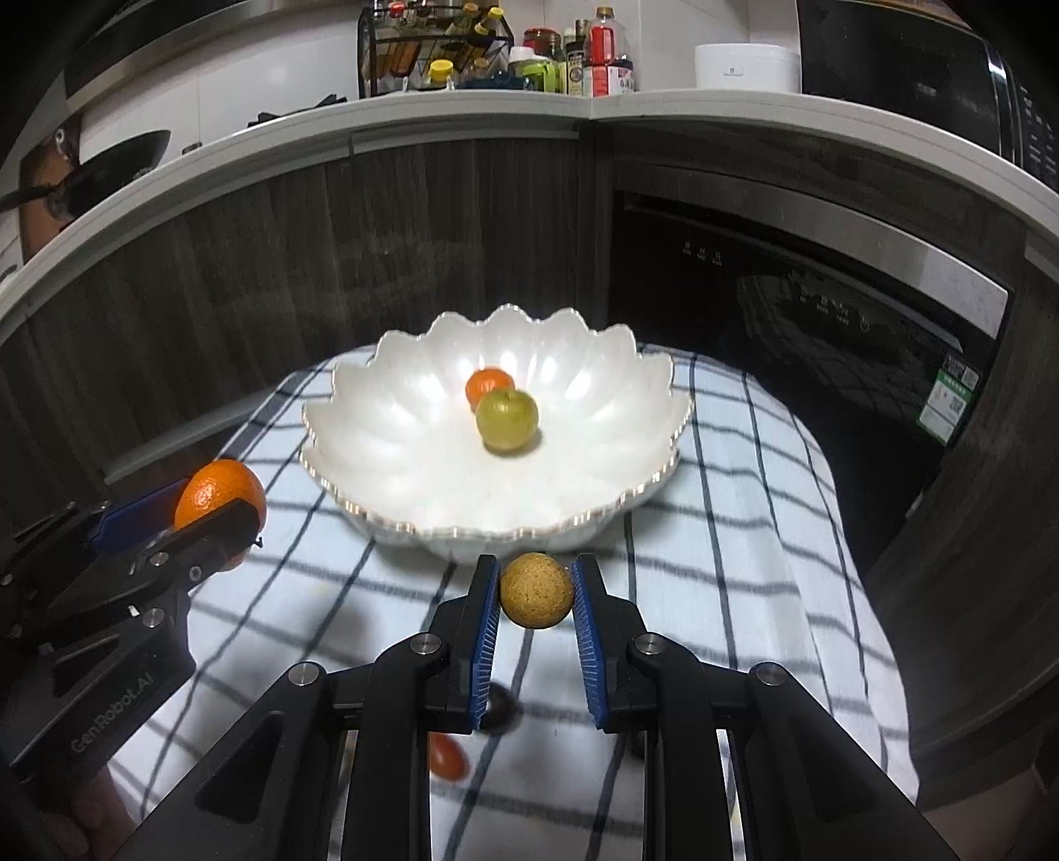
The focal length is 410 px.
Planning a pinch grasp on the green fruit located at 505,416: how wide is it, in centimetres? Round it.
Around 5 centimetres, I'd say.
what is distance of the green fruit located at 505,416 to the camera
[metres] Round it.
The green fruit located at 505,416 sits about 0.30 metres away.
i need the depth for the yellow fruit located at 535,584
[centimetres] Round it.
11 centimetres or so.
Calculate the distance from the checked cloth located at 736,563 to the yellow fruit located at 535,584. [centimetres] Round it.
My estimate is 19 centimetres.
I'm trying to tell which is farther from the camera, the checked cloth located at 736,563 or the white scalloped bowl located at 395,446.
The more distant is the white scalloped bowl.
